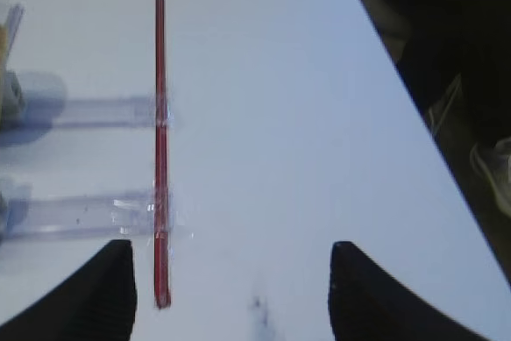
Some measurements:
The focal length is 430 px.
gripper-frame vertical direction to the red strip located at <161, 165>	Down
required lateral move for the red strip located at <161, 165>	Left
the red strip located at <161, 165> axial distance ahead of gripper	10 in
